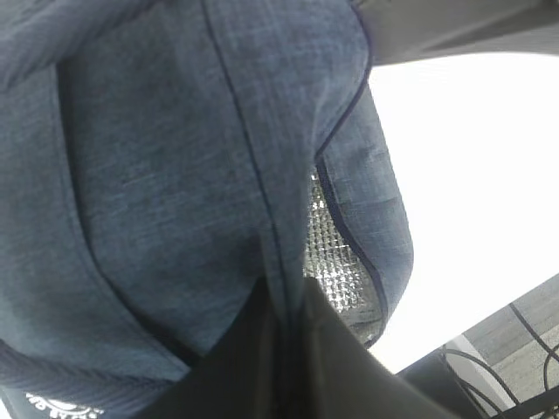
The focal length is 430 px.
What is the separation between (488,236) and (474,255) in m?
0.021

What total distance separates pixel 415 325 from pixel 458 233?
0.090 meters

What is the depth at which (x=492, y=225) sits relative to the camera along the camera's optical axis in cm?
39.1

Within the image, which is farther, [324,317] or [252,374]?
[324,317]

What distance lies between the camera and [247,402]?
6.4 cm

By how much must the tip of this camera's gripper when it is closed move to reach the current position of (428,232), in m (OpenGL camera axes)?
(0.127, -0.001, -0.256)

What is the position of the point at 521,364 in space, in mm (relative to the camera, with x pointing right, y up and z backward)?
(987, -694, -1776)

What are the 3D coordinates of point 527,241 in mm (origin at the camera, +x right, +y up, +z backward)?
(229, -43, -401)

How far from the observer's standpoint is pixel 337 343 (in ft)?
0.273

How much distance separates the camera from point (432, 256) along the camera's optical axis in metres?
0.380

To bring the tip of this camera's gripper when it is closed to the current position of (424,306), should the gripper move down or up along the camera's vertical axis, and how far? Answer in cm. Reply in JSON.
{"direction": "down", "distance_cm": 6.8}

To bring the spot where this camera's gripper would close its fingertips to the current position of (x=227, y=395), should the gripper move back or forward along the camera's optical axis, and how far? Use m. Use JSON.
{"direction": "back", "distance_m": 0.054}

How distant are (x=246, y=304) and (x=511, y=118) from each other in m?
0.364

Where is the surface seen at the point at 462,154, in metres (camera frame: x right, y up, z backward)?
(0.158, 0.035, -0.374)

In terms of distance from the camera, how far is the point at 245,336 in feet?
0.282

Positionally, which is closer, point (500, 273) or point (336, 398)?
point (336, 398)

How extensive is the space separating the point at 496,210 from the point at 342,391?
0.372 m

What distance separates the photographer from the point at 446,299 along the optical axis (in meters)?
0.390

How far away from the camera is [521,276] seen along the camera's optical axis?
0.405 m

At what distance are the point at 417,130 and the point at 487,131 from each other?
68mm

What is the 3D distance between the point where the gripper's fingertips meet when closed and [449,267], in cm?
30.6

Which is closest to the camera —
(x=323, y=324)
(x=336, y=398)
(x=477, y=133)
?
(x=336, y=398)

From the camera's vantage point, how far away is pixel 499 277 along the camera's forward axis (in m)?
0.399

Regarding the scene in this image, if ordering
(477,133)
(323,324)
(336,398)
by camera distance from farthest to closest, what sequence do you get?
(477,133) → (323,324) → (336,398)

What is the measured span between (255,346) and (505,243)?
0.379 m

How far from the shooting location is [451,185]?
37.6 centimetres

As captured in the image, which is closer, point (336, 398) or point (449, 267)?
point (336, 398)
